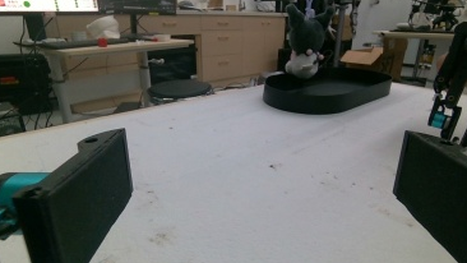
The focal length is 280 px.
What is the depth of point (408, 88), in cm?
58.4
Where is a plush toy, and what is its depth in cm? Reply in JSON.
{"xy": [309, 27], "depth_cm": 47.9}
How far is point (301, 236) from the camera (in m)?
0.184
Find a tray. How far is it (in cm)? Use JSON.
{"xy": [334, 84], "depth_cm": 59.7}
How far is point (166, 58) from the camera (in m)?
2.646
